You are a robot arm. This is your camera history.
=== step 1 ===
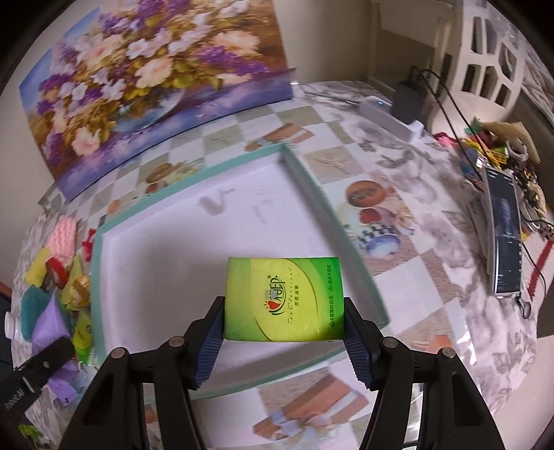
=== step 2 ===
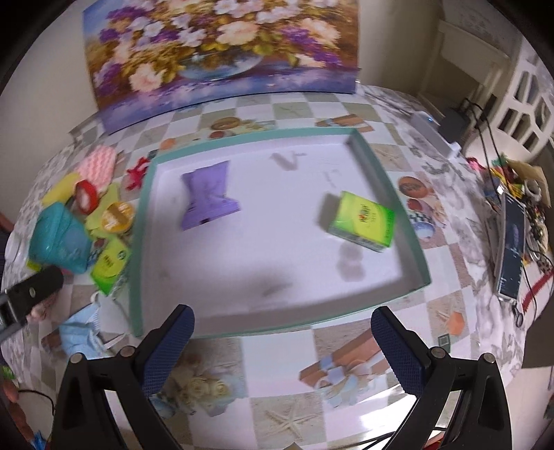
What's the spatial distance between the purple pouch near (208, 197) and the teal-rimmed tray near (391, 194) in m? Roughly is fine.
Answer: 0.20m
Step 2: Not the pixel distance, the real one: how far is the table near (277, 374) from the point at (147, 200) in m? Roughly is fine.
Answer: 0.24m
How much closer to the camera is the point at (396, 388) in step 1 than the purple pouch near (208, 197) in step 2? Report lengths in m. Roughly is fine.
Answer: 0.15m
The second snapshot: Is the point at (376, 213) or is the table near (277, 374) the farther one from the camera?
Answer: the point at (376, 213)
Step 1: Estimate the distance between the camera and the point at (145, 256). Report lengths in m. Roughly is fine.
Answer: 0.22m
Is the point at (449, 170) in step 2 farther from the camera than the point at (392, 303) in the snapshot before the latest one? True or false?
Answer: true
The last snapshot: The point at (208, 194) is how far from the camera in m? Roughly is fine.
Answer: 0.20m
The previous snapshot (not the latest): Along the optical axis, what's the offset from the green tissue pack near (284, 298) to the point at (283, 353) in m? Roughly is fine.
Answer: 0.06m
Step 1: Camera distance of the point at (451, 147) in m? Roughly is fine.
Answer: 0.27m
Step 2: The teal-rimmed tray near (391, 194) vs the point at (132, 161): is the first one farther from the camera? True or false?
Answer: false
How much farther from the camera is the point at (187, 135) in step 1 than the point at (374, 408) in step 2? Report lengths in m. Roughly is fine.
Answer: 0.18m
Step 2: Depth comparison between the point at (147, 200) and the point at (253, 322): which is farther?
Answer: the point at (147, 200)
